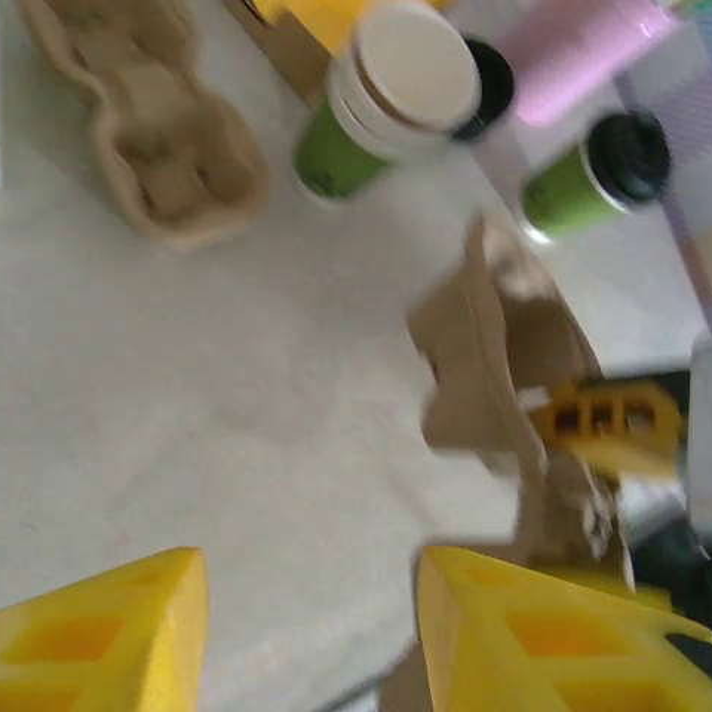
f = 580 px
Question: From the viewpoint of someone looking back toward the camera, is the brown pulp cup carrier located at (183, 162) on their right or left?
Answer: Right.

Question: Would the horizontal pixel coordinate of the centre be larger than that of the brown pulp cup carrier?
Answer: Yes.

